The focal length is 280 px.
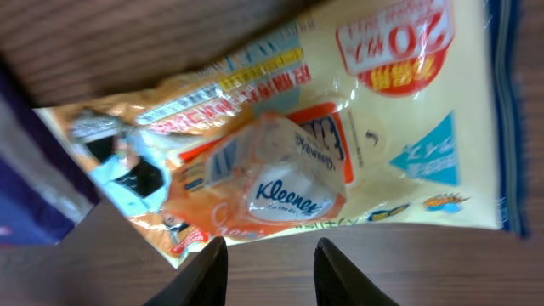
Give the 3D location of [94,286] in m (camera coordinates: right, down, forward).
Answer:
(-0.215, 0.167, 0.336)

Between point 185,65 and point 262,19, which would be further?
point 185,65

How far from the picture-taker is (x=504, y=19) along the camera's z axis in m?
0.116

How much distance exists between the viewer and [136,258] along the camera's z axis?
0.281m

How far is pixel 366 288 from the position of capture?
2.39 inches

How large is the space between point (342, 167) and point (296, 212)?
37 millimetres

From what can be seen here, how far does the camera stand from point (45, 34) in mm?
159

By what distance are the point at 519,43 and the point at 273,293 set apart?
0.868 feet

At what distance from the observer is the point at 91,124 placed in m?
0.140

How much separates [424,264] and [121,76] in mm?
252

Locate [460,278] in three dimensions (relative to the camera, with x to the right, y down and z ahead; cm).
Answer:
(14.9, 9.9, 21.3)

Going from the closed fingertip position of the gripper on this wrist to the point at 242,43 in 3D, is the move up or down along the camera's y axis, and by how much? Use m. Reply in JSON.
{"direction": "up", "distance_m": 0.091}

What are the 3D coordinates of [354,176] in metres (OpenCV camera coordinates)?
(0.042, 0.012, 0.137)

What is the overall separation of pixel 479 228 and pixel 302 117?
0.494 ft

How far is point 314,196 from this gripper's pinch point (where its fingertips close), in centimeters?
3.3

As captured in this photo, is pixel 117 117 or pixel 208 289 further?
pixel 117 117

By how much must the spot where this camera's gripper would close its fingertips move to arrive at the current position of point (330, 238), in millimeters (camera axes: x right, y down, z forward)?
(47, 32, 118)

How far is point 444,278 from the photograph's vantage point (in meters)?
0.216

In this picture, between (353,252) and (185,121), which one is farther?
(353,252)

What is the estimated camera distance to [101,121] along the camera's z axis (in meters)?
0.139

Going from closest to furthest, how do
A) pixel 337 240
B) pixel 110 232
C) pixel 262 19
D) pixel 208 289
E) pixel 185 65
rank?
pixel 208 289
pixel 262 19
pixel 185 65
pixel 337 240
pixel 110 232

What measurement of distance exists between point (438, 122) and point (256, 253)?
180 mm

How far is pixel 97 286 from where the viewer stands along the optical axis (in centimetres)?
33.4

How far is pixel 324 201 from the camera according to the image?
119 mm

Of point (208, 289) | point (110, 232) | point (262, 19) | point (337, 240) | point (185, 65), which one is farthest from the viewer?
point (110, 232)

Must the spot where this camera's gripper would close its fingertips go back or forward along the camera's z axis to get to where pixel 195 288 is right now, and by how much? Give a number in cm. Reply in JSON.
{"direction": "back", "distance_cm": 3.4}

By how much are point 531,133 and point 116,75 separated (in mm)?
233
